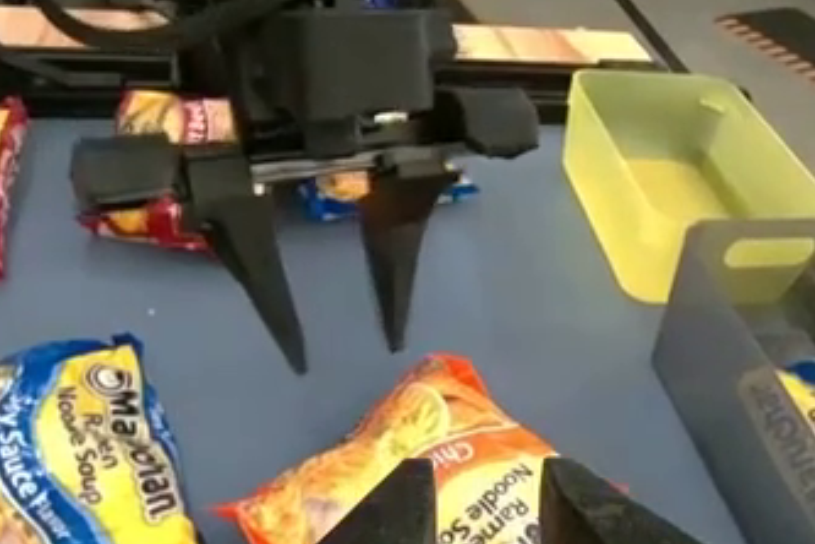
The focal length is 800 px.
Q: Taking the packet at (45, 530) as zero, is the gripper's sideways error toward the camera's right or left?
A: Right.
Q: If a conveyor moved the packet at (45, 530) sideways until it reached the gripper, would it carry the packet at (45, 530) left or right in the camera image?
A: Right.
